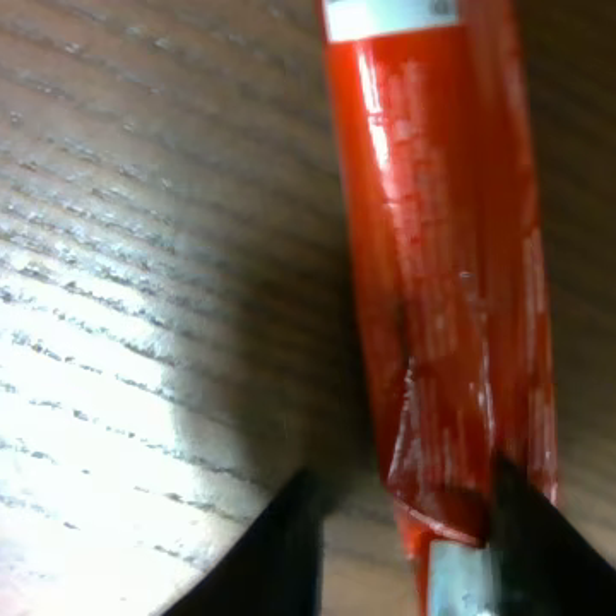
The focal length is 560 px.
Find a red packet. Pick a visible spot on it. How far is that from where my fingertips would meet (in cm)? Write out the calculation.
Where the fingertips would meet: at (387, 509), depth ≈ 9.5 cm
Red packet: at (421, 53), depth ≈ 7.1 cm
Forward = object depth - fingertip depth = 7.1 - 9.5 = -2.4 cm
Right of the fingertips ≈ 0.4 cm
Down from the fingertips ≈ -6.7 cm
Straight-line distance = sqrt(forward^2 + right^2 + down^2) = sqrt((-2.4)^2 + 0.4^2 + (-6.7)^2) = 7.1 cm
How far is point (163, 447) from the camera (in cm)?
9.0
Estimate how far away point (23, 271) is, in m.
0.079
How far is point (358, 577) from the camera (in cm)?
10.4
